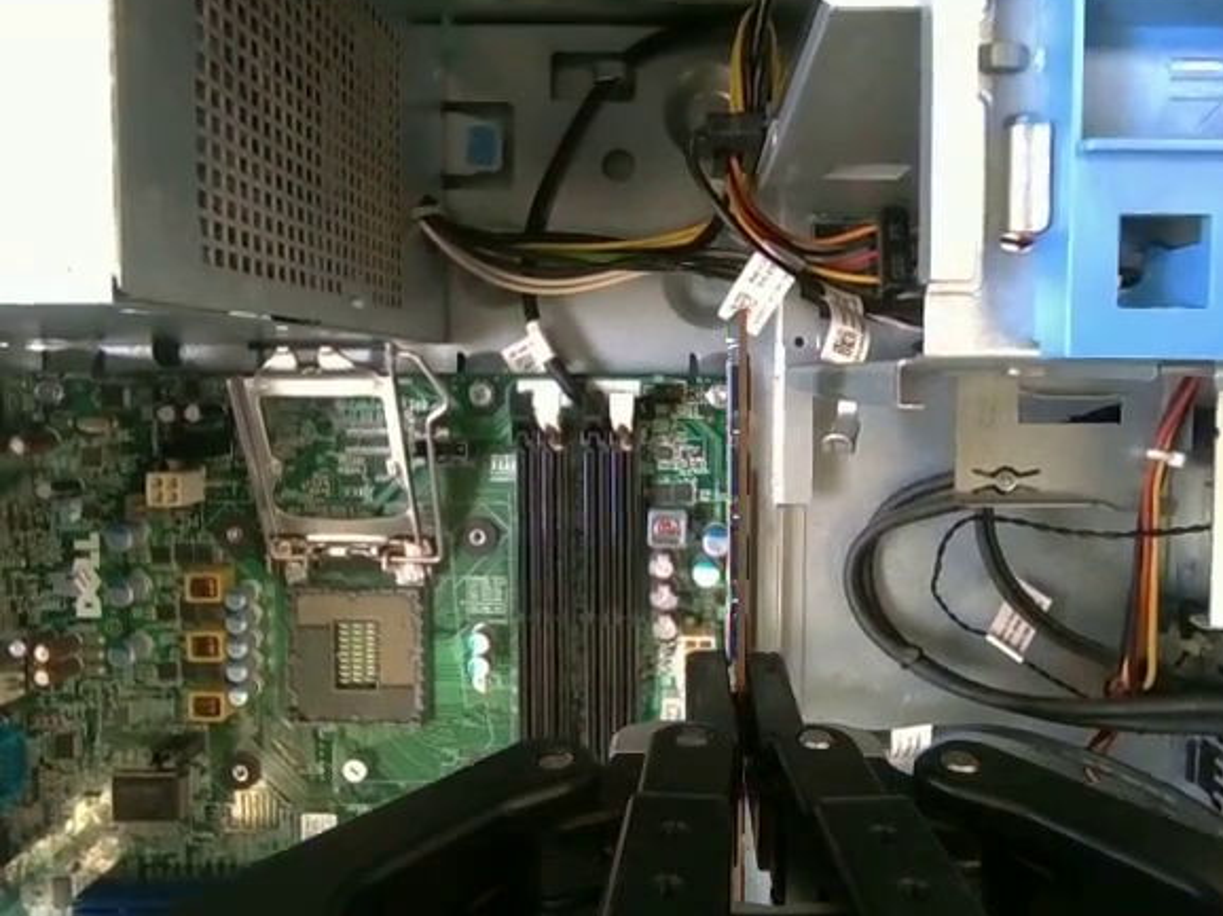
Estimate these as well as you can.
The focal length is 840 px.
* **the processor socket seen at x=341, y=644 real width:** 4.0 centimetres
